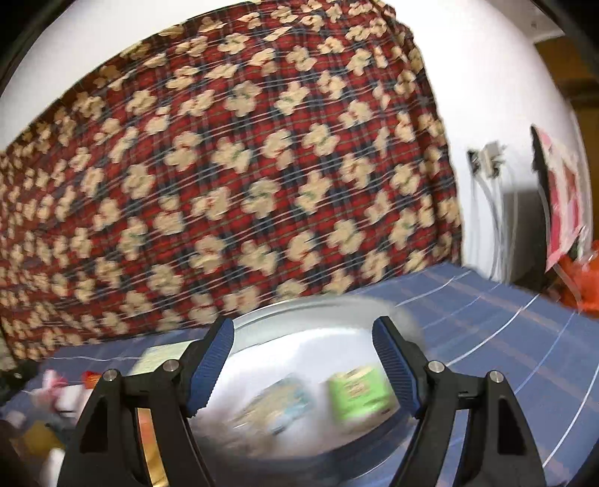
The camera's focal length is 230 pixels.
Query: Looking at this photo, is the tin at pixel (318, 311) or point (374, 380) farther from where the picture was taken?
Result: The tin at pixel (318, 311)
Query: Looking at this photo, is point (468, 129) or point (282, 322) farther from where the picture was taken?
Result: Point (468, 129)
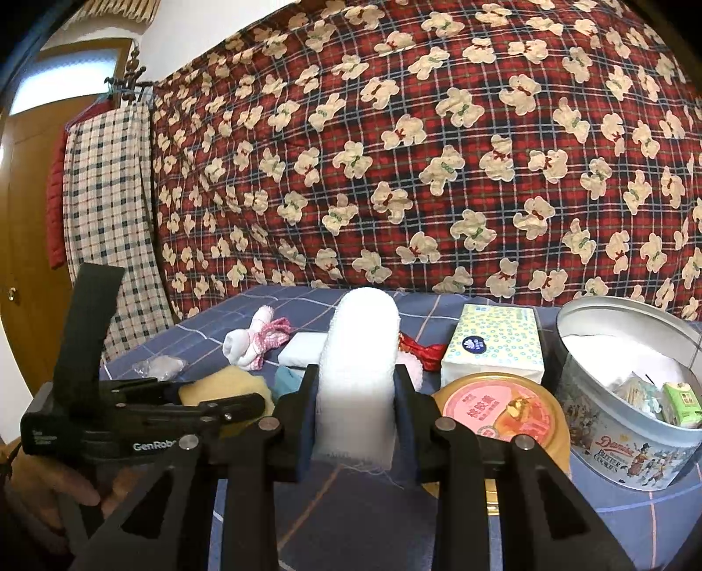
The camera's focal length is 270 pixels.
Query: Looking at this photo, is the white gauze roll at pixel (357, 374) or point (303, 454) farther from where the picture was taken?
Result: The white gauze roll at pixel (357, 374)
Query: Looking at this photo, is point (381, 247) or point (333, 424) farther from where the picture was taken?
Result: Point (381, 247)
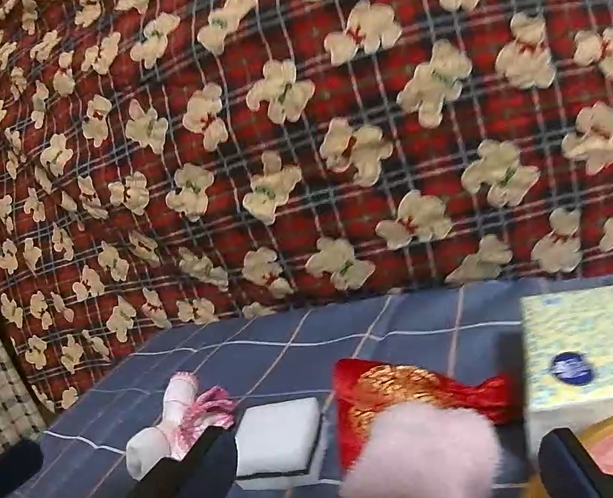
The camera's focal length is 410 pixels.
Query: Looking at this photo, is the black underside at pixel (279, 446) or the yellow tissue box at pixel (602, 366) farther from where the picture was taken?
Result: The black underside
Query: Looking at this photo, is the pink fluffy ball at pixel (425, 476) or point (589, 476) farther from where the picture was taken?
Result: The pink fluffy ball at pixel (425, 476)
